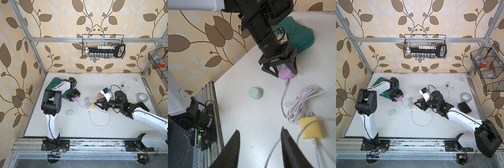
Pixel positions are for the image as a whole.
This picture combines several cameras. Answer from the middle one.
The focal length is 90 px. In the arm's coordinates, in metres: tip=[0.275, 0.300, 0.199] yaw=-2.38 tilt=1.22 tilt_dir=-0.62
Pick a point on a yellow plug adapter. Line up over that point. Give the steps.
Yellow plug adapter: pixel (311, 128)
Spot straight below the gripper: (297, 155)
Offset right in the picture ≈ 0.048 m
Offset up in the picture ≈ 0.044 m
Picture right, in the arm's axes = (cos(yaw), sin(yaw)) = (cos(-2.38), sin(-2.38)) = (-0.724, -0.690)
Picture up, in the arm's axes = (-sin(yaw), cos(yaw)) = (0.690, -0.724)
Move = offset right * picture right + offset up * picture up = 0.048 * (-0.724, -0.690) + 0.044 * (0.690, -0.724) = (-0.004, -0.065) m
Target = tip + move = (0.275, 0.300) + (-0.004, -0.065) = (0.271, 0.235) m
Length of the move = sqrt((-0.004)^2 + (-0.065)^2) = 0.065 m
Lined up already (within 0.02 m)? 0.065 >= 0.02, so no
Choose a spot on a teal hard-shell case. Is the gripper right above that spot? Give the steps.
Teal hard-shell case: pixel (301, 35)
Spot straight below the gripper: (297, 155)
Offset right in the picture ≈ 0.113 m
Offset up in the picture ≈ 0.345 m
Picture right, in the arm's axes = (cos(yaw), sin(yaw)) = (cos(-2.38), sin(-2.38)) = (-0.724, -0.690)
Picture up, in the arm's axes = (-sin(yaw), cos(yaw)) = (0.690, -0.724)
Move = offset right * picture right + offset up * picture up = 0.113 * (-0.724, -0.690) + 0.345 * (0.690, -0.724) = (0.156, -0.328) m
Target = tip + move = (0.275, 0.300) + (0.156, -0.328) = (0.431, -0.028) m
Length of the move = sqrt(0.156^2 + (-0.328)^2) = 0.363 m
Lined up (within 0.02 m)? 0.363 >= 0.02, so no
